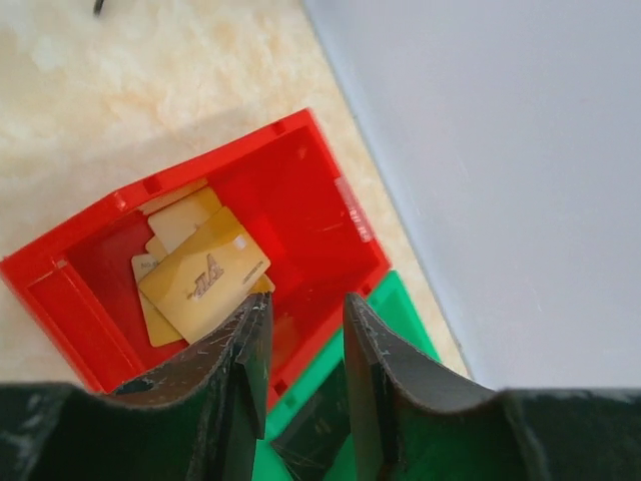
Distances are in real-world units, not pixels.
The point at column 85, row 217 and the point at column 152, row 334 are 9.3 centimetres apart.
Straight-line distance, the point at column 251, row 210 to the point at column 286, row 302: 7.2 centimetres.
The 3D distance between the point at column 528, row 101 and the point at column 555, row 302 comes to 19.6 centimetres.
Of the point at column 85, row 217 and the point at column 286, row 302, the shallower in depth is the point at column 85, row 217.
